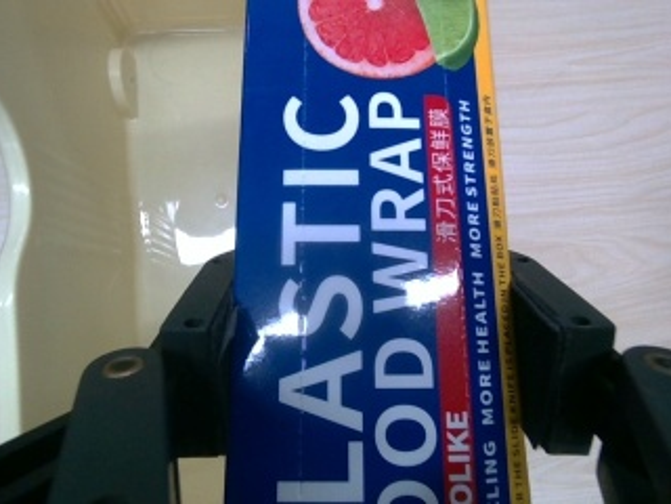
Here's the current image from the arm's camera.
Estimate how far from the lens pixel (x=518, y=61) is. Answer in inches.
16.0 inches.
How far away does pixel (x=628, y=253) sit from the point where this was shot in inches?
16.1 inches.
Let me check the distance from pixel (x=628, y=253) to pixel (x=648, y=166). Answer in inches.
3.2 inches.
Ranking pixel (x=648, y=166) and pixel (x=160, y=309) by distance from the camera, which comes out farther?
Pixel (x=648, y=166).
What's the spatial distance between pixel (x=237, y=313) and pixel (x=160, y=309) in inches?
11.4 inches.
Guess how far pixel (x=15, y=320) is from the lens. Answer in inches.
7.6 inches.
